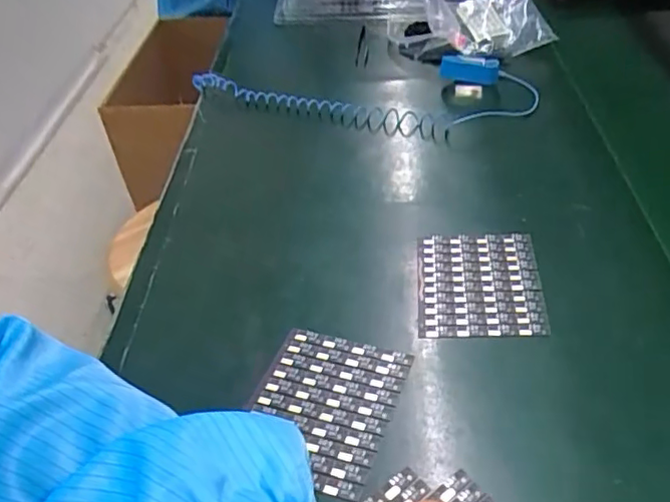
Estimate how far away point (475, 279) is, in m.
0.406
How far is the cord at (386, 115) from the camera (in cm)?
61.9
